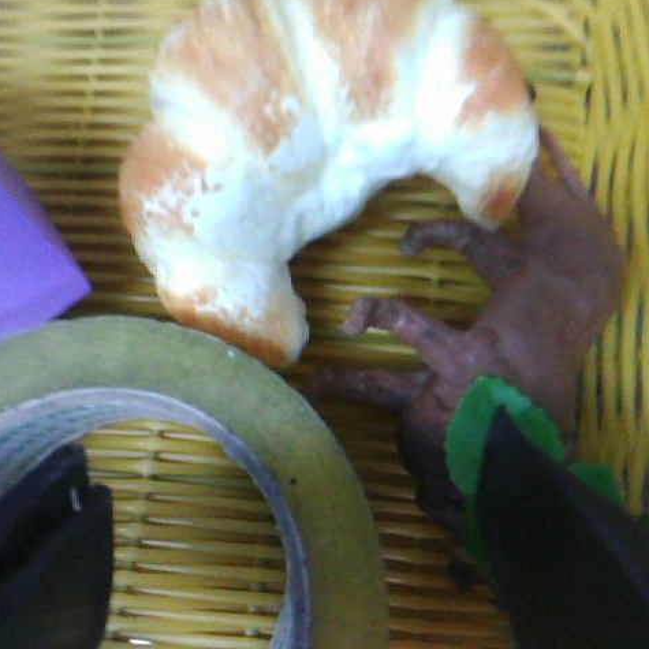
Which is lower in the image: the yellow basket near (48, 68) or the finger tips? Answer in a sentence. The finger tips are lower in the image.
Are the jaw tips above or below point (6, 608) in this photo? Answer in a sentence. The jaw tips appear above point (6, 608) in the photo.
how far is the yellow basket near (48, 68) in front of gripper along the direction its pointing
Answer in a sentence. Along where the gripper points, the separation between its tips and the yellow basket near (48, 68) is 121 millimeters.
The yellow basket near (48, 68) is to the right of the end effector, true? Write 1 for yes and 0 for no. 0
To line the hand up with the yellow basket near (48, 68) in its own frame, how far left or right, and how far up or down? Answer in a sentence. To center the yellow basket near (48, 68) on the tool axis, the gripper moves 73 millimeters left and 66 millimeters up.
